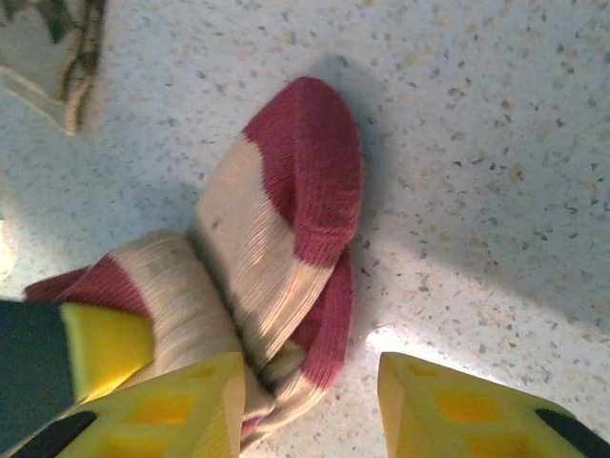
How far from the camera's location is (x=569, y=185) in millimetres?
103

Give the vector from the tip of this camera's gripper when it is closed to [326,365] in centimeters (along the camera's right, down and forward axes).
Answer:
(0.5, 1.1, 3.4)

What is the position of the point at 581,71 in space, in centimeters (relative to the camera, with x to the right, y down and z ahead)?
(7.3, -4.3, 9.7)

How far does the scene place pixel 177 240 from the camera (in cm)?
15.0

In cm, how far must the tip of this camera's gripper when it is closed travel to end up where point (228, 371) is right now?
2.3

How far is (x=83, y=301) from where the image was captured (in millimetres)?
143

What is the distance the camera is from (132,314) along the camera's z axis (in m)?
0.144

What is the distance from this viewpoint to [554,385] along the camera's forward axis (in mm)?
113

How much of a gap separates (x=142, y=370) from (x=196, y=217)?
0.214ft

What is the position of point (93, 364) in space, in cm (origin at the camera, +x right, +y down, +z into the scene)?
(-7.5, 4.7, 13.1)

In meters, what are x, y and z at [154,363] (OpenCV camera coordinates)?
(-0.059, 0.051, 0.144)

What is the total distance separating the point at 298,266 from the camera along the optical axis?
4.79 inches

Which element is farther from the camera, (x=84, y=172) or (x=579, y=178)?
(x=84, y=172)

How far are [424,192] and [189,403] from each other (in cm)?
9.2

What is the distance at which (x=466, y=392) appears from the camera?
0.229 feet

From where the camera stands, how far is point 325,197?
113 mm

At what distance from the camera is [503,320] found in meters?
0.116

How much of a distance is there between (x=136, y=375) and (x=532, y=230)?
0.150 metres

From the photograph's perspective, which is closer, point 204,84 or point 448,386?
point 448,386

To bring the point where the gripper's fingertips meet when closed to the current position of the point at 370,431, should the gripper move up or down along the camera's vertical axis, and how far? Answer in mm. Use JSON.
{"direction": "down", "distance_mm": 44}

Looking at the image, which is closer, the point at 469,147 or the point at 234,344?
the point at 469,147

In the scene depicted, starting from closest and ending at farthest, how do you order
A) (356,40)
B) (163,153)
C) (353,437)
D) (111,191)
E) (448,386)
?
(448,386), (356,40), (353,437), (163,153), (111,191)

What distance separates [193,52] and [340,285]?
0.115 metres

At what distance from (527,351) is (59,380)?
154mm

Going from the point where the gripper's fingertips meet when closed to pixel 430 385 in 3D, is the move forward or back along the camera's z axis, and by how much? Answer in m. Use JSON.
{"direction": "back", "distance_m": 0.022}

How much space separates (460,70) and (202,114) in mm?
103

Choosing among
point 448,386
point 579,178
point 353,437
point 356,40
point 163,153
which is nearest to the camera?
point 448,386
